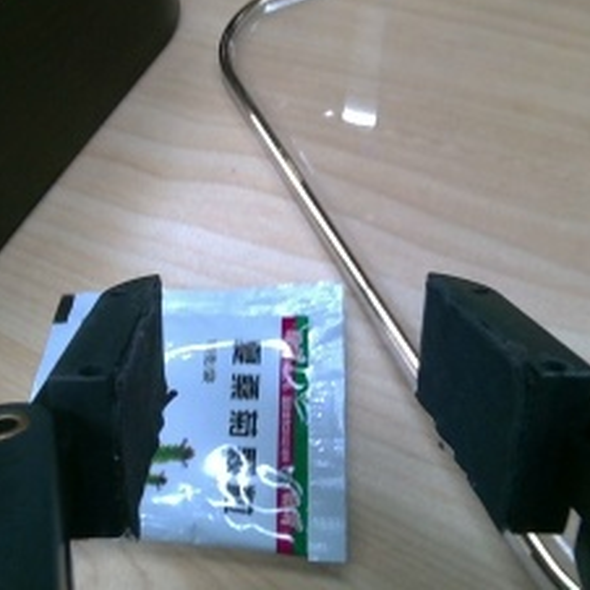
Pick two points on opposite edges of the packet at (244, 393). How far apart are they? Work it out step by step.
Real size ~ 6.5 cm
Edge pixels: (244, 291), (244, 546)
Apparent size = 546 - 291 = 255 px
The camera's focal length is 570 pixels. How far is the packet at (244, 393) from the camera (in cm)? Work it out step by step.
Depth = focal length * real size / apparent size = 570 * 6.5 / 255 = 14.5 cm
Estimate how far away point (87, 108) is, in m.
0.193
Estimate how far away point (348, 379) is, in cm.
15.0
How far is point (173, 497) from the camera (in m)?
0.134
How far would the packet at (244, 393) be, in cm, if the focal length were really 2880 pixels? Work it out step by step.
Depth = focal length * real size / apparent size = 2880 * 6.5 / 255 = 73.4 cm
